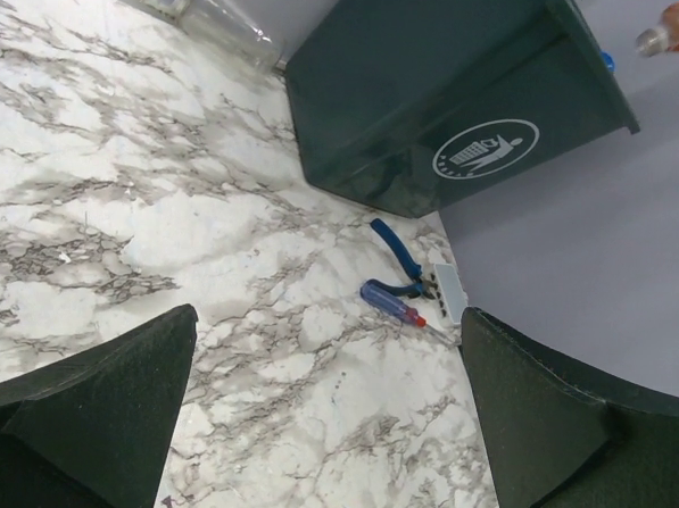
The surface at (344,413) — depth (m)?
0.476 m

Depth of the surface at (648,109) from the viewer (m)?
0.660 m

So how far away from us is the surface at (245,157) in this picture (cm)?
52.7 cm

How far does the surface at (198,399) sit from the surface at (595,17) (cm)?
81.7 cm

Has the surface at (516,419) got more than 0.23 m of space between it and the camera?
no

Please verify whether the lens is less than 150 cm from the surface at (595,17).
yes

